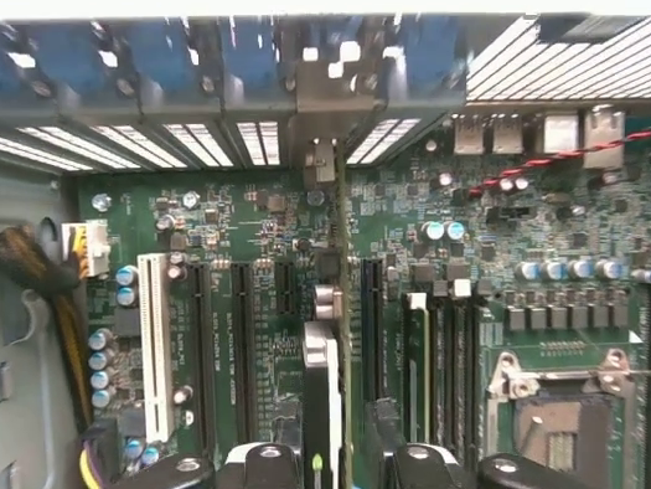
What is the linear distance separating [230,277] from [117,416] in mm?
86

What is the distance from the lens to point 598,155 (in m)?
0.214

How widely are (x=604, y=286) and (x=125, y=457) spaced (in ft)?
0.812

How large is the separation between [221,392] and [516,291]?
0.152 metres

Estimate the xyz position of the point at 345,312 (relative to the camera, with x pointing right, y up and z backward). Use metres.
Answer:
(0.007, -0.023, -0.164)

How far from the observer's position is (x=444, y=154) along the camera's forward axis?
0.772 feet

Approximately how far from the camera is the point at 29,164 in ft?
0.600

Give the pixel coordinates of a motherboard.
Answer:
[222,240]

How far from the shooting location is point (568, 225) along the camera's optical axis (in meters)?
0.243

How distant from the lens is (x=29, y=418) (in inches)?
7.28

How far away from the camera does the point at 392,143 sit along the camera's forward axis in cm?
17.7

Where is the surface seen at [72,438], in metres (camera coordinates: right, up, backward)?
(-0.119, -0.091, -0.218)

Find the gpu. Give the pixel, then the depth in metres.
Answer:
(326, 376), 0.160 metres

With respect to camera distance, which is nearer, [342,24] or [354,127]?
[342,24]

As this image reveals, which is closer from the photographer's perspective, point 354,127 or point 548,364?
point 354,127

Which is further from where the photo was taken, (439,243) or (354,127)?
(439,243)

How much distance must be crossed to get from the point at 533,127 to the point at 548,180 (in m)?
0.032

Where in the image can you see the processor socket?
(562, 418)

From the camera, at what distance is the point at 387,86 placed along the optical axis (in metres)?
0.125

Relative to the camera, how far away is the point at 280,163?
0.215 meters
